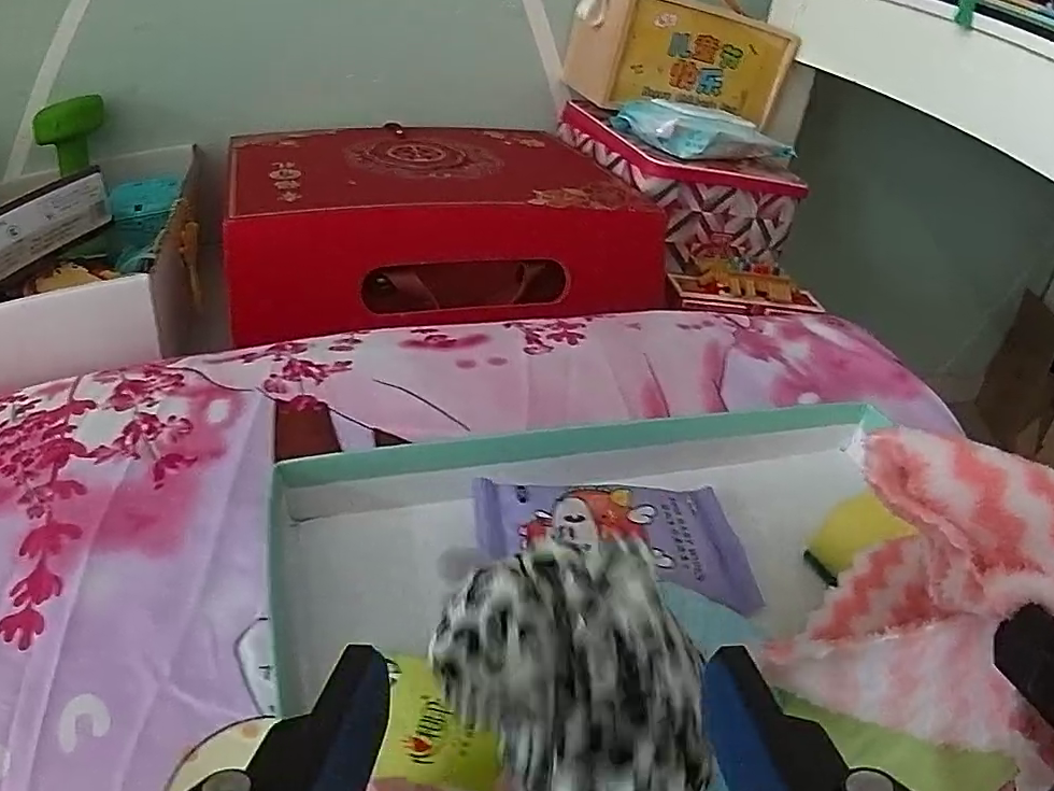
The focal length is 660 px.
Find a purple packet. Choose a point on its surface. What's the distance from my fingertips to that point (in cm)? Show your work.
Where the fingertips would meet: at (540, 663), depth: about 13.1 cm
Purple packet: at (684, 524), depth: about 25.2 cm
Ahead = object depth - fingertip depth = 25.2 - 13.1 = 12.1 cm
Right of the fingertips: about 5.6 cm
Down from the fingertips: about -2.2 cm
Total distance = sqrt(ahead^2 + right^2 + down^2) = sqrt(12.1^2 + 5.6^2 + (-2.2)^2) = 13.5 cm
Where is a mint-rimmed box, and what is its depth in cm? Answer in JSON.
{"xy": [373, 539], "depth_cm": 25.1}
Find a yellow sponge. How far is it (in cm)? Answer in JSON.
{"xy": [857, 524], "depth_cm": 25.2}
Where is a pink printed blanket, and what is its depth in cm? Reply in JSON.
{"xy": [1007, 534], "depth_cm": 13.4}
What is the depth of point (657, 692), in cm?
15.2
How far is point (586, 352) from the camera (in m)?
0.367
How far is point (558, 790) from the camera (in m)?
0.140
